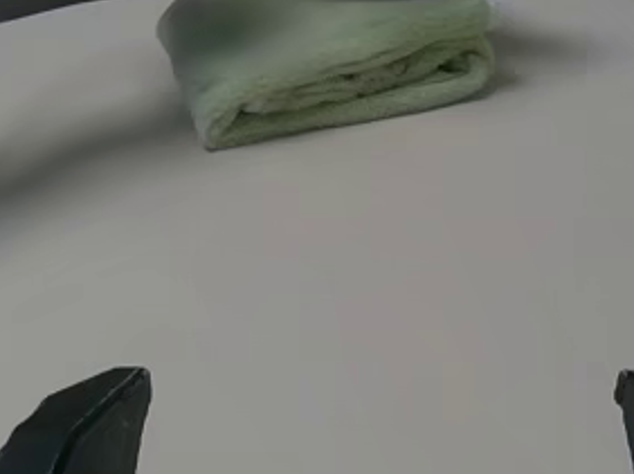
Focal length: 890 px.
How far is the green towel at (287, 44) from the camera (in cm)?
48.0
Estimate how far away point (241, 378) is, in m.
0.316
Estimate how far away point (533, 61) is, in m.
0.525
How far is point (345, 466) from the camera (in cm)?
27.9
